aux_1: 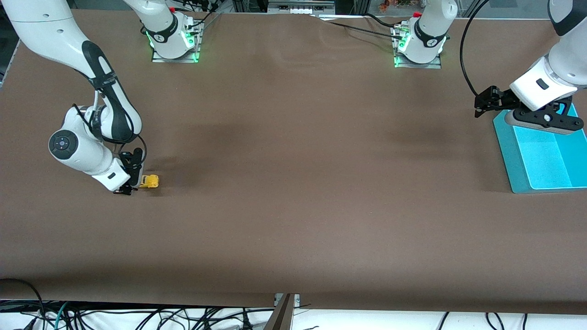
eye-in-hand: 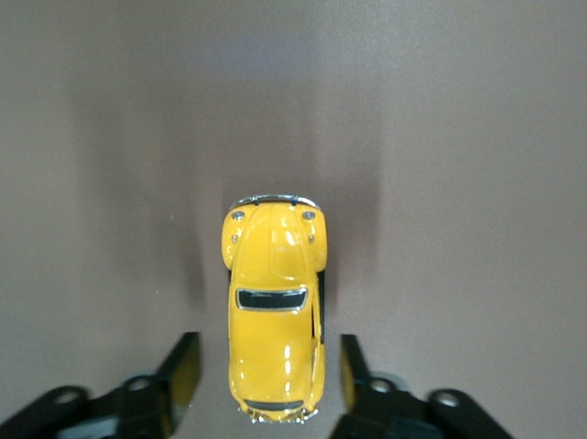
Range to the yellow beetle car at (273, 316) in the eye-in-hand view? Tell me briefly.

Its depth is about 143 mm.

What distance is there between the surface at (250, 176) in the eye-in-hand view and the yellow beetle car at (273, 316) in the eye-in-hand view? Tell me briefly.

Close to 66 mm.

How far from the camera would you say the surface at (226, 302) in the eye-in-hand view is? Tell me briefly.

It's about 180 mm away.

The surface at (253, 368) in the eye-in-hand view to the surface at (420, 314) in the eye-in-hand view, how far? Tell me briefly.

I'd say 86 mm.

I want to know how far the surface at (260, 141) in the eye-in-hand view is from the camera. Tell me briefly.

The depth is 166 mm.

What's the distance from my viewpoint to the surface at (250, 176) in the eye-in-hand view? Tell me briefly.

Estimated at 169 mm.

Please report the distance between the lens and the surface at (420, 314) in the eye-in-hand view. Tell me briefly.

Close to 176 mm.

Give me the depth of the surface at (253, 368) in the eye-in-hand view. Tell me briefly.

Estimated at 147 mm.

